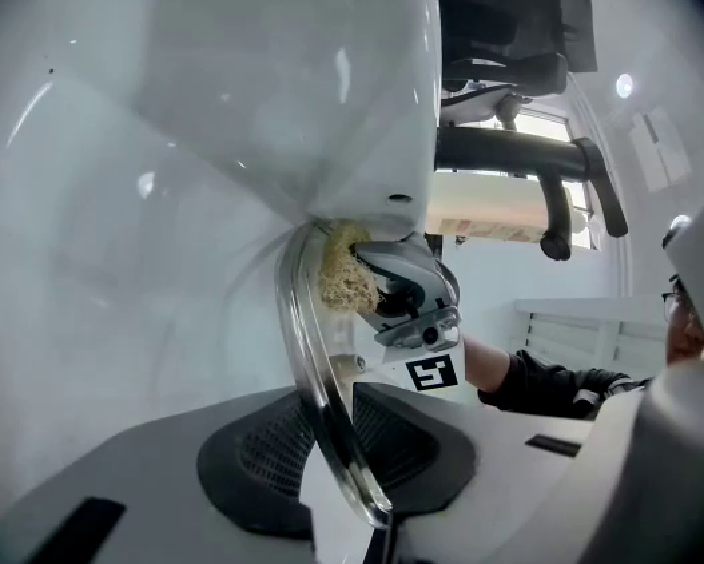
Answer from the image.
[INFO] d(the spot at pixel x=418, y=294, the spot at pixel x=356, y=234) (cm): 8.2
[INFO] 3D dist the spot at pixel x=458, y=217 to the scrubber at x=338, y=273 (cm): 20.1
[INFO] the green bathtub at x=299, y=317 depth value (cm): no green bathtub in this image
